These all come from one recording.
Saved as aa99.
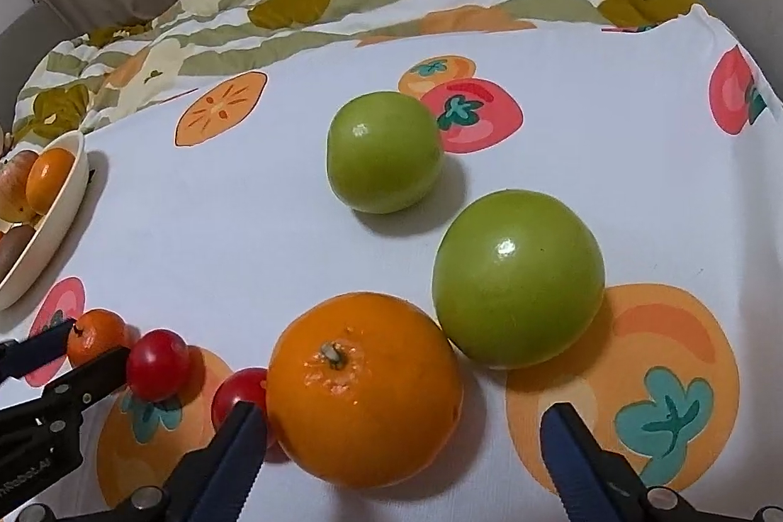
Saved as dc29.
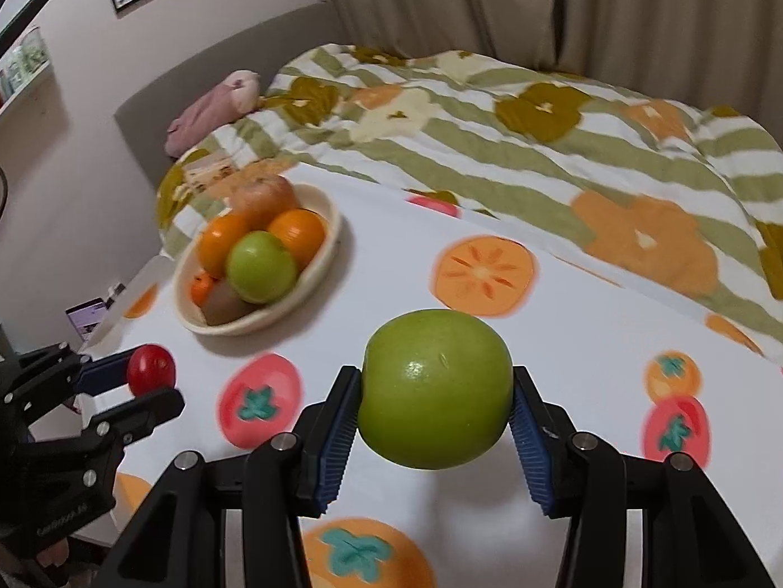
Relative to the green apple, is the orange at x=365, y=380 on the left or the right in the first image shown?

left

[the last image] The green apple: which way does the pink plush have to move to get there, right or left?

right

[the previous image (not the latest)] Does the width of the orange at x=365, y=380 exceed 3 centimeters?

yes

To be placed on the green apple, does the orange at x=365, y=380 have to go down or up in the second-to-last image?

up

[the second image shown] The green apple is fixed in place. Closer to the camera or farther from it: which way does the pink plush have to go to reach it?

closer

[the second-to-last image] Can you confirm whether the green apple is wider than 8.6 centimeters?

no

